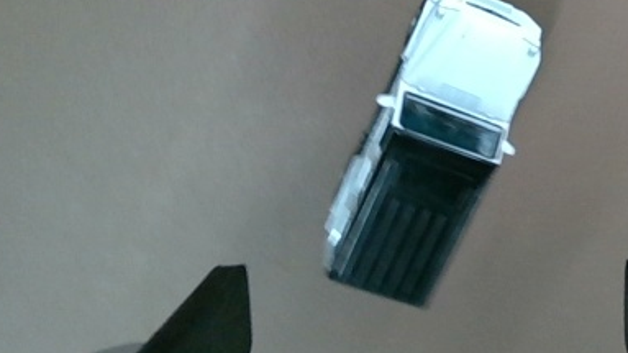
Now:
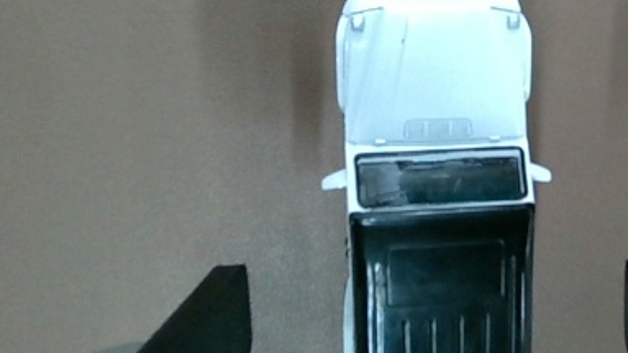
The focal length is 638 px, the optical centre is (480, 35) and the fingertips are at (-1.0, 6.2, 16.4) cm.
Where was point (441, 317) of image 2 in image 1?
[417, 206]
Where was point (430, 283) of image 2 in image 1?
[419, 184]
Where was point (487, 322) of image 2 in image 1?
[441, 219]
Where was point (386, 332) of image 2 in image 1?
[381, 199]
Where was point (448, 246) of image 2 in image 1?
[439, 168]
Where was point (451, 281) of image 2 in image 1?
[431, 188]
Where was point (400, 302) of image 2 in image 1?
[398, 188]
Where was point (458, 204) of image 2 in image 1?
[454, 146]
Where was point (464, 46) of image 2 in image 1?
[498, 54]
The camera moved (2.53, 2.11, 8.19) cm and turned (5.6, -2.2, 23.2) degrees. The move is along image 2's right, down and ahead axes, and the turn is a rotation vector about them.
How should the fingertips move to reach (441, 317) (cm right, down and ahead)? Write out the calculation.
In image 1: (417, 206)
Lens distortion: small
Corrected for the turn = (417, 206) rotated by (-5.6, 2.2, -23.2) degrees = (527, 280)
Shift in x = 527 - 441 = 86 px
Pixels from centre = 527 - 480 = 47 px
Depth = (focal length * move right - pixels from centre * move ahead) / shift = (638 * 2.53 - 47 * 8.19) / 86 = (1614.14 - 384.93) / 86 = 1229.21 / 86 = 14.3 cm
Right of the camera = (x - centre x) * depth / focal length = (441 - 480) * 14.3 / 638 = -0.9 cm
Down from the camera = (y - centre y) * depth / focal length = (317 - 35) * 14.3 / 638 = 6.3 cm
Offset = (right, down, depth) - fingertips = (-0.9, 6.3, 14.3) - (-1.0, 6.2, 16.4) = (0.1, 0.1, -2.1) cm
Between the fingers? yes
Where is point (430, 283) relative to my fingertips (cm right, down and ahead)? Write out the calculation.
In image 1: (419, 184)
Lens distortion: small
Corrected for the turn = (419, 184) rotated by (-5.6, 2.2, -23.2) degrees = (520, 257)
Shift in x = 520 - 430 = 90 px
Pixels from centre = 520 - 480 = 40 px
Depth = (focal length * move right - pixels from centre * move ahead) / shift = (638 * 2.53 - 40 * 8.19) / 90 = (1614.14 - 327.6) / 90 = 1286.54 / 90 = 14.3 cm
Right of the camera = (x - centre x) * depth / focal length = (430 - 480) * 14.3 / 638 = -1.1 cm
Down from the camera = (y - centre y) * depth / focal length = (283 - 35) * 14.3 / 638 = 5.6 cm
Offset = (right, down, depth) - fingertips = (-1.1, 5.6, 14.3) - (-1.0, 6.2, 16.4) = (-0.1, -0.6, -2.1) cm
Between the fingers? yes
